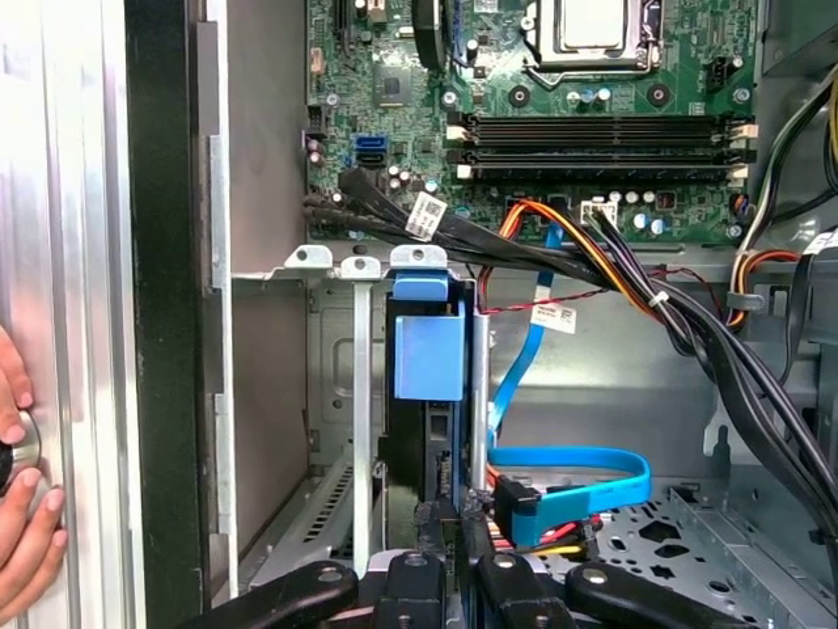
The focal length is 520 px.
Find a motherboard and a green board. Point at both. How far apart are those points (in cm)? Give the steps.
Motherboard: at (609, 105), depth ≈ 28.1 cm
Green board: at (702, 29), depth ≈ 27.5 cm
Offset in the image plane ≈ 6.2 cm
Depth offset = 28.1 - 27.5 = 0.6 cm
Distance = sqrt(offset in the image plane^2 + depth offset^2) = sqrt(6.2^2 + 0.6^2) = 6.2 cm
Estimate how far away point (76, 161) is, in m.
0.330
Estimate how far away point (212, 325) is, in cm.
15.4
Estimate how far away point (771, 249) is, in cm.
26.0
